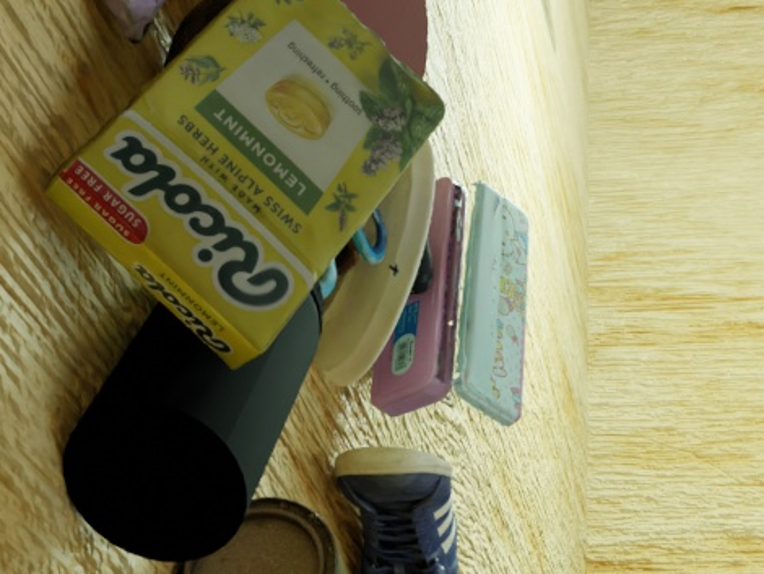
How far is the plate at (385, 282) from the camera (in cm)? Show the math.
Edges: (433, 151), (321, 377)
Real size across the line of sight ≈ 17.1 cm
Apparent size = √((433 - 321)² + (377 - 151)²) = 252 px
Focal length ≈ 1490 px
Distance from the camera = focal length × real size / apparent size = 1490 × 17.1 / 252 = 101.1 cm
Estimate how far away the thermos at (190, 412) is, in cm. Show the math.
Edges: (315, 289), (195, 558)
Real size across the line of sight ≈ 14.8 cm
Apparent size = √((315 - 195)² + (558 - 289)²) = 295 px
Distance from the camera = focal length × real size / apparent size = 1490 × 14.8 / 295 = 74.8 cm
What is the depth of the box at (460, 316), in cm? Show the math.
Edges: (446, 178), (427, 407)
Real size across the line of sight ≈ 18.9 cm
Apparent size = √((446 - 427)² + (407 - 178)²) = 230 px
Distance from the camera = focal length × real size / apparent size = 1490 × 18.9 / 230 = 122.4 cm
